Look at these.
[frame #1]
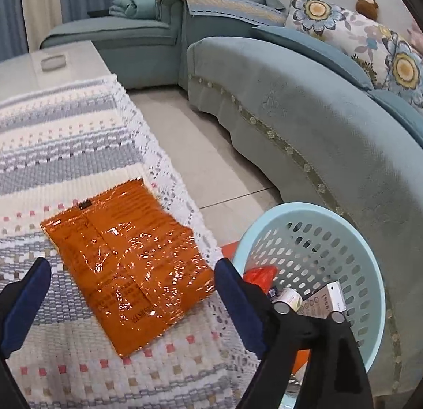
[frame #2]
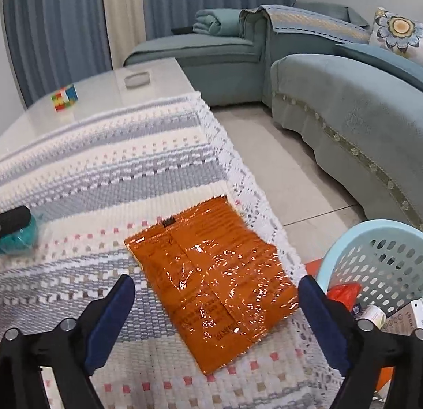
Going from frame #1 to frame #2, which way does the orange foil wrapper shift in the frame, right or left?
Right.

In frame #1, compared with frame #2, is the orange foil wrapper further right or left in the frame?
Left.

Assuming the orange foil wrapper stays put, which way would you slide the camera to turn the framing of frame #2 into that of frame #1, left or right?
Right.

